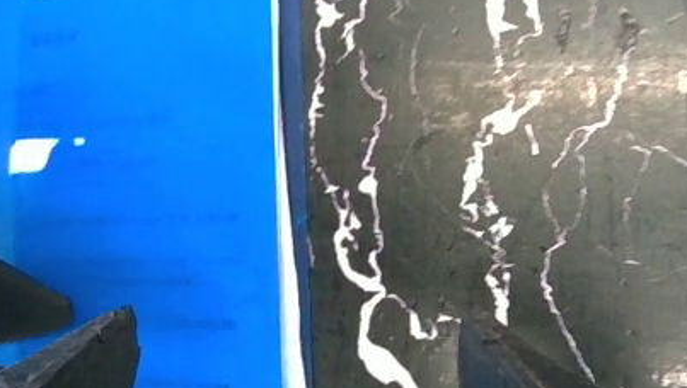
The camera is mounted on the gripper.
### what is distance between pixel (529,147) and pixel (607,162)
[millimeters]
~28 millimeters

### How far into the scene is pixel (36,140), counting from the camera (millimeters)?
~334 millimeters

### i need the depth for pixel (370,19)
[millimeters]
~290 millimeters

### Which has the lower depth value, pixel (483,220) or pixel (123,201)?
pixel (483,220)

